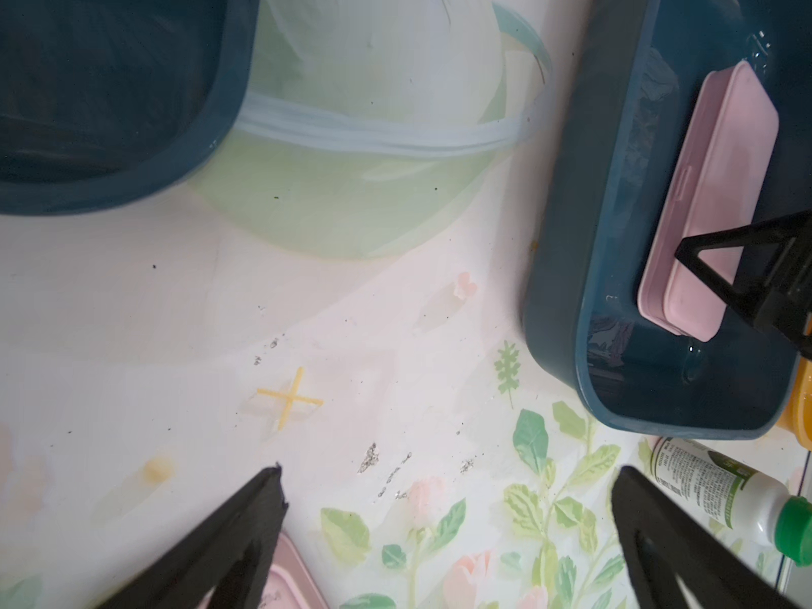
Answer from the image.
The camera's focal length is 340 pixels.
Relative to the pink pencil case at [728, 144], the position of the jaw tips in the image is lower.
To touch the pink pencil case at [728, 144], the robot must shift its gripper 0.216 m right, 0.066 m up and 0.224 m forward.
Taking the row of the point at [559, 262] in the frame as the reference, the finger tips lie below it.
